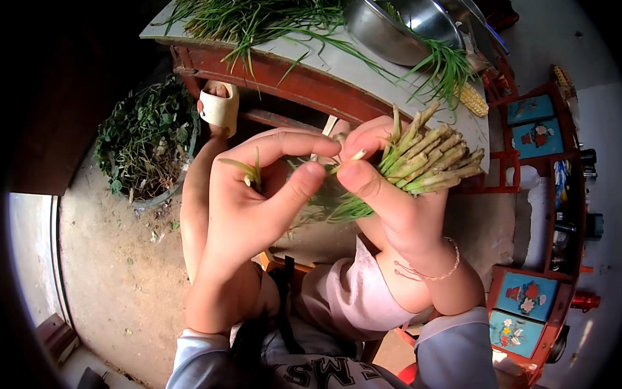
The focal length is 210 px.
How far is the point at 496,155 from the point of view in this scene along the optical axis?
751 mm

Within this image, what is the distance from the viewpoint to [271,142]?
4.82 inches

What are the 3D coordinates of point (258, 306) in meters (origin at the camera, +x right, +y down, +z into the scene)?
(-0.096, 0.195, 0.323)

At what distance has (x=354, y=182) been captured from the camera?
106mm

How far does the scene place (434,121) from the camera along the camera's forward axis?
1.019 ft

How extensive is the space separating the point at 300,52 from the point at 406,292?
0.385 meters

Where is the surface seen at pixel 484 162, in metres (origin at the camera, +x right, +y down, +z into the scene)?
(0.407, -0.080, 0.362)

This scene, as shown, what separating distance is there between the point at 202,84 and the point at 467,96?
61.6 cm

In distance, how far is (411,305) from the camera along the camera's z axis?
0.254 meters

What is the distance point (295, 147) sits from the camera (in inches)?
4.89

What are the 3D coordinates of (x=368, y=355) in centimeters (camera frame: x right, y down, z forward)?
(13.1, 38.8, 37.8)

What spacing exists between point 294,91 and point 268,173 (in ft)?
0.966

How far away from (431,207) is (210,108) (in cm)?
50.4

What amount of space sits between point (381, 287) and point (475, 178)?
1.013 m

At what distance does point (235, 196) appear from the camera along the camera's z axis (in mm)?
123

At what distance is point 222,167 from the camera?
120 millimetres

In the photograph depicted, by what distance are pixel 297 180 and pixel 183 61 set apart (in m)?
0.413

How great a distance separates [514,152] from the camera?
684 mm
